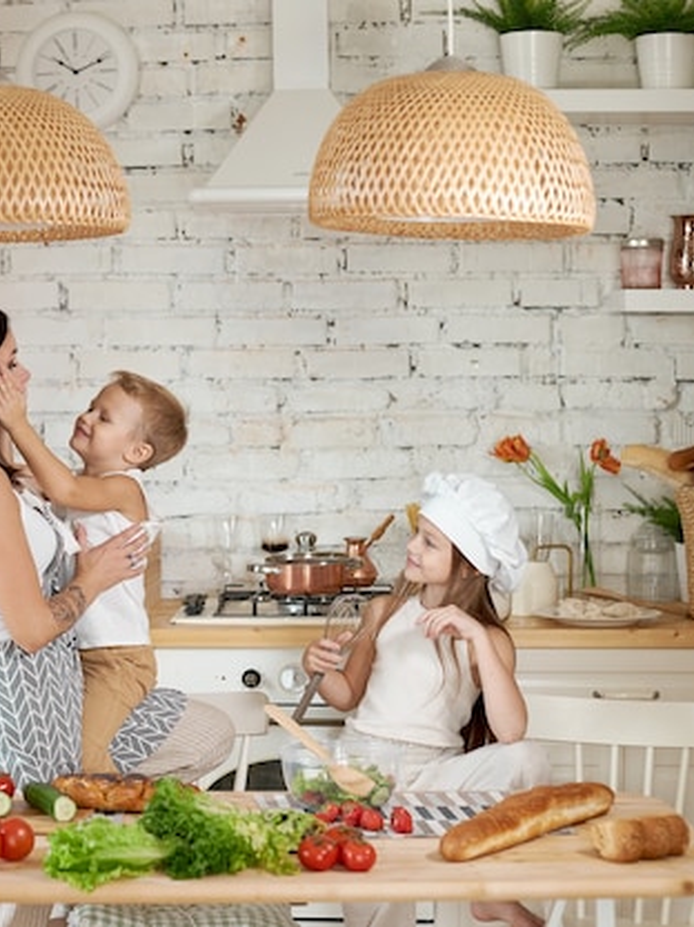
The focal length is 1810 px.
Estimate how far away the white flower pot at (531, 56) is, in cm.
445.3
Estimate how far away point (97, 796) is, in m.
2.715
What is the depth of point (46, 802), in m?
2.690
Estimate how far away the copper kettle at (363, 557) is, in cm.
435.2
